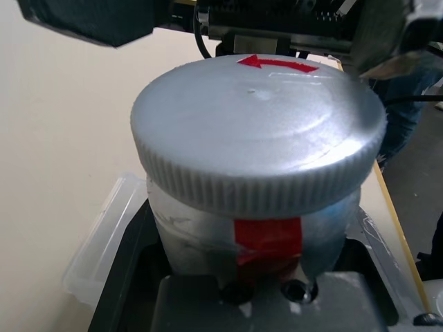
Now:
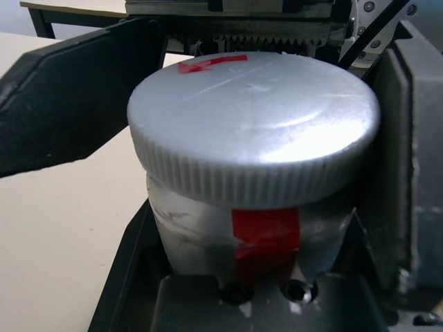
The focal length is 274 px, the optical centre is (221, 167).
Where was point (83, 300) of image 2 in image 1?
[85, 252]
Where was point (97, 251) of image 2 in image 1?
[100, 208]
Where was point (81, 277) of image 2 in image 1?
[83, 231]
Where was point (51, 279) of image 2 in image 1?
[54, 230]
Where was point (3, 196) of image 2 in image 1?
[4, 150]
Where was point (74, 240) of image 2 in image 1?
[76, 196]
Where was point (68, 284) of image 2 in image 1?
[71, 236]
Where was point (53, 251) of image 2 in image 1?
[55, 205]
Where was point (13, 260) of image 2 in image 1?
[15, 210]
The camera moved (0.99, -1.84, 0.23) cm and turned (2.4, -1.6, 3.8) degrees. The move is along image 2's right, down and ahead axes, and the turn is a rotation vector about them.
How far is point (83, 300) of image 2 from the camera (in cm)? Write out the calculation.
Match in image 1: (85, 252)
Lens distortion: small
Corrected for the turn = (85, 252) rotated by (-2.4, 1.6, -3.8) degrees = (99, 272)
Disparity in y = 272 - 300 = -28 px
Pixels from centre = 272 - 167 = 105 px
Depth = (focal length · move down - pixels from centre · move ahead) / disparity = (274 · (-1.84) - 105 · 0.23) / (-28) = (-504.16 - 24.15) / (-28) = -528.31 / (-28) = 18.9 cm
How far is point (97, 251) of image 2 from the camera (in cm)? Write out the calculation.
Match in image 1: (100, 208)
Lens distortion: small
Corrected for the turn = (100, 208) rotated by (-2.4, 1.6, -3.8) degrees = (111, 227)
Disparity in y = 227 - 251 = -24 px
Pixels from centre = 227 - 167 = 60 px
Depth = (focal length · move down - pixels from centre · move ahead) / disparity = (274 · (-1.84) - 60 · 0.23) / (-24) = (-504.16 - 13.8) / (-24) = -517.96 / (-24) = 21.6 cm
